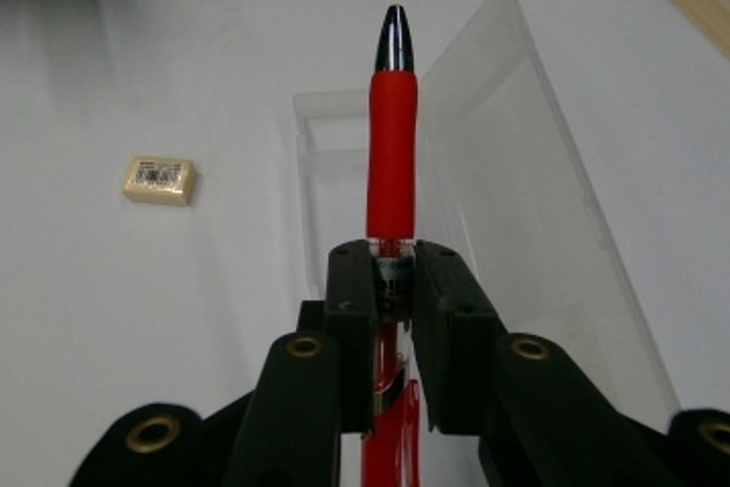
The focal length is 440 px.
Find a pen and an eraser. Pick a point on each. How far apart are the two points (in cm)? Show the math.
Pen: pixel (390, 447), depth ≈ 8.9 cm
Eraser: pixel (159, 177), depth ≈ 22.8 cm
Difference in the image plane ≈ 13.0 cm
Depth difference = 22.8 - 8.9 = 13.9 cm
Straight-line distance = √(difference in the image plane² + depth difference²) = √(13.0² + 13.9²) = 19.0 cm
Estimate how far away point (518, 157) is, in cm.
18.3
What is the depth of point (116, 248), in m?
0.225
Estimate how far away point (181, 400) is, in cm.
19.5
